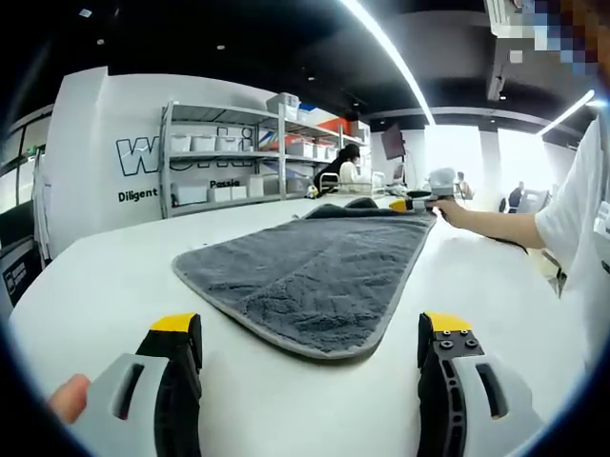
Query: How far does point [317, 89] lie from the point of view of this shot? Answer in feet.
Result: 10.9
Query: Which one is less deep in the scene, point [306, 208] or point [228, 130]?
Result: point [306, 208]
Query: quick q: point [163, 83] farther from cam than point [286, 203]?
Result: yes
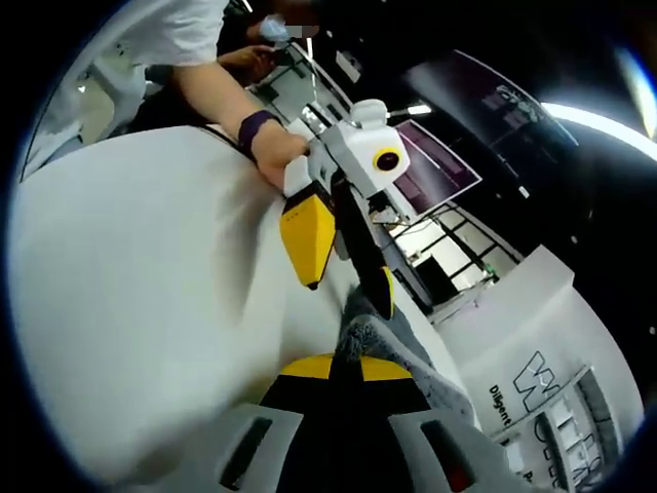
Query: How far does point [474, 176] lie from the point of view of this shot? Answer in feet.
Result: 1.6
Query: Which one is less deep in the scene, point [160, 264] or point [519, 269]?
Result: point [160, 264]
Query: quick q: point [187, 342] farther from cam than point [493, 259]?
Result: no
